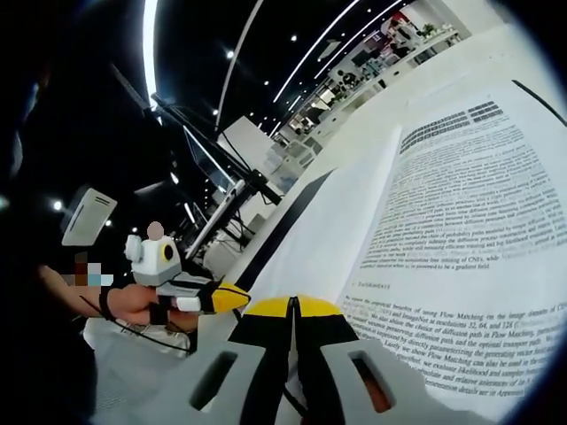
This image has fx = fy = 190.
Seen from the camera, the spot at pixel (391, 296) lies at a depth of 80mm.
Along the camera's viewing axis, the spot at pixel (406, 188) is 128mm out.
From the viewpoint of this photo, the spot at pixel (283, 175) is 4205mm away.
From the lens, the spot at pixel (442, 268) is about 64mm away.
